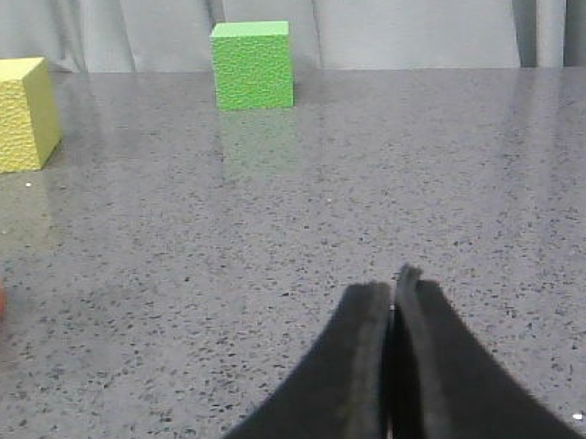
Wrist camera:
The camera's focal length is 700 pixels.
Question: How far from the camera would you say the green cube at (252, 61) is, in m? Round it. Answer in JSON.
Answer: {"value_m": 0.55}

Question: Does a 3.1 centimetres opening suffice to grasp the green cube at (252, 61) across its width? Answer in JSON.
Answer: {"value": false}

